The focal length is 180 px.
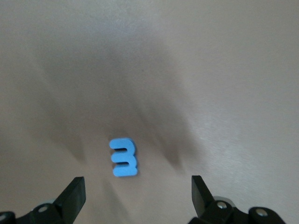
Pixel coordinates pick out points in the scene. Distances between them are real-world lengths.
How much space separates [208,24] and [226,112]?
0.084 meters

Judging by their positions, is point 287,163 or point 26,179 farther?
point 26,179

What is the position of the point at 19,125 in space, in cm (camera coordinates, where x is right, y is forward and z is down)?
(-13.8, 18.9, 1.4)

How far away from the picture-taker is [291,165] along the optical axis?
0.170 meters

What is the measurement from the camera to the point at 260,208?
0.319ft

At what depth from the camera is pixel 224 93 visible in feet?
0.559

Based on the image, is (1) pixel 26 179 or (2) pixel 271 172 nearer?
(2) pixel 271 172

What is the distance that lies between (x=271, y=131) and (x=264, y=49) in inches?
3.05

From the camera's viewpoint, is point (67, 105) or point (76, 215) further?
point (67, 105)

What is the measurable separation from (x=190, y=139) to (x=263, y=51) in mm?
106

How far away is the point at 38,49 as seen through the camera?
0.597 ft

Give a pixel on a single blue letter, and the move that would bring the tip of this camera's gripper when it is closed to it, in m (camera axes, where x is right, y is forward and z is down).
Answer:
(124, 157), offset (-0.014, 0.011, -0.017)

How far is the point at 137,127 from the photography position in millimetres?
179

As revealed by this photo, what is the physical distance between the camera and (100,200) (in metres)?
0.188

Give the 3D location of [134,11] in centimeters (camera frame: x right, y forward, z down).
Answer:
(-1.5, 17.2, -9.7)

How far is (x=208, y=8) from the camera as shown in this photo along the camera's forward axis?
166 mm

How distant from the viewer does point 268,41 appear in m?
0.164

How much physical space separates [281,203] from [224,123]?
9.6 centimetres
